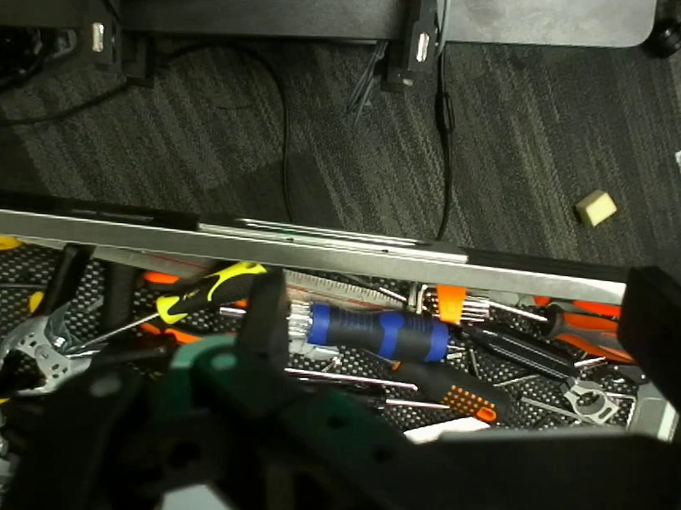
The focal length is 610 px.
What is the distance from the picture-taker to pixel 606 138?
1.350 meters

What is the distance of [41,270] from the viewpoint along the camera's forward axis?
0.487 meters

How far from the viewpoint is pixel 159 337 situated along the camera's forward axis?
46.7 centimetres

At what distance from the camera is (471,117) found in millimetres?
1311

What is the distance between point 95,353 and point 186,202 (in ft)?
2.604

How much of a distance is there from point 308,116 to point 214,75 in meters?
0.193

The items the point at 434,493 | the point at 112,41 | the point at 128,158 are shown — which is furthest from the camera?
the point at 128,158

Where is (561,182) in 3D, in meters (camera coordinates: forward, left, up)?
(1.361, -0.500, 0.163)

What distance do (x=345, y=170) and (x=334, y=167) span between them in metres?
0.023

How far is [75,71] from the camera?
3.824 ft

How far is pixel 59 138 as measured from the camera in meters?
1.193

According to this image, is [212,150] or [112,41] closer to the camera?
[112,41]

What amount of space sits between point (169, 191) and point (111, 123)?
16.3 centimetres

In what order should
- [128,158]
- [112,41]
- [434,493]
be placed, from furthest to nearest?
[128,158] → [112,41] → [434,493]

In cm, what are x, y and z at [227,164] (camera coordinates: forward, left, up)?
(122.2, 22.3, 17.8)

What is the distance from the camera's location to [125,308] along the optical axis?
475mm

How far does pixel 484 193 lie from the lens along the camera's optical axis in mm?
1348

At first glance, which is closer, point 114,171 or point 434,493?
point 434,493

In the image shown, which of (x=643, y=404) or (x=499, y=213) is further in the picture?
(x=499, y=213)

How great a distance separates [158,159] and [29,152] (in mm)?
237

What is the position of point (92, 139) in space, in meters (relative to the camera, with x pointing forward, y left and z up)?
(1.197, 0.473, 0.220)

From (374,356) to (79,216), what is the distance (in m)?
0.255

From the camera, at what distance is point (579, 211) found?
137.7 cm
